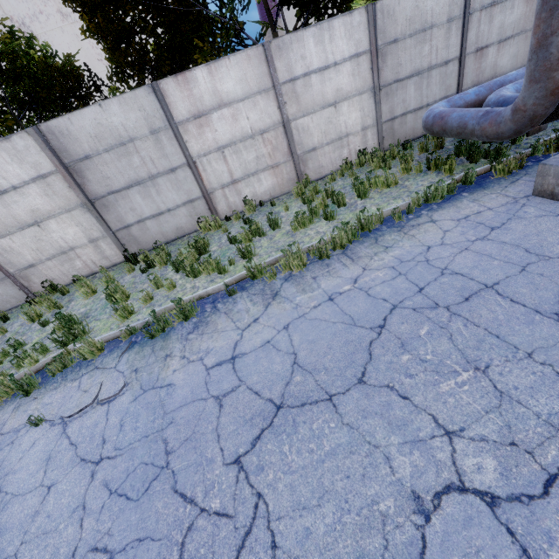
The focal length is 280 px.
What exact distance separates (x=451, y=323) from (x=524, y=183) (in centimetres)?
404

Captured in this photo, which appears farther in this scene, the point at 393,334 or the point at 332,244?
the point at 332,244

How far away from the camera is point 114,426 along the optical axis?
3.76 meters

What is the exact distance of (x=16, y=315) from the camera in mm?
7707

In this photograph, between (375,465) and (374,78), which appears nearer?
(375,465)

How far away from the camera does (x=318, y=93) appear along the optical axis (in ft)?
25.7

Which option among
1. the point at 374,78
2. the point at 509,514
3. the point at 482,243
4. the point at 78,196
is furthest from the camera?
the point at 374,78

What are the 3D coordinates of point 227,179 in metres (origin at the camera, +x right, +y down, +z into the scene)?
(-1.53, -2.94, 8.21)

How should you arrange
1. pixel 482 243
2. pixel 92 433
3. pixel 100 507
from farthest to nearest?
pixel 482 243 → pixel 92 433 → pixel 100 507

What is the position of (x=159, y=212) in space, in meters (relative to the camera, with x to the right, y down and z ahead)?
(-3.48, -1.93, 8.09)

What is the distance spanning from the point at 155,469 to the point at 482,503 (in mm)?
3127

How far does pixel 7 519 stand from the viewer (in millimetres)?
3182

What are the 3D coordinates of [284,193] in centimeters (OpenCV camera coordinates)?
(15, -275, 893)

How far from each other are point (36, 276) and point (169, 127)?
561 cm

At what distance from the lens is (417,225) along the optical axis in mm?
5359

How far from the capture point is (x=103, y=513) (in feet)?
9.59

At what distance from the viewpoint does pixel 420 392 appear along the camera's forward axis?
293cm

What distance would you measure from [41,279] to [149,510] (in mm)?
7908

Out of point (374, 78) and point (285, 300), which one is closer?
point (285, 300)

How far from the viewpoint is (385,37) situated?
24.7 feet

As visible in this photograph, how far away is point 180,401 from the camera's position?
3764 millimetres

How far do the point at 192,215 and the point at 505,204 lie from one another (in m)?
7.51

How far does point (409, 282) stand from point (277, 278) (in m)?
2.31
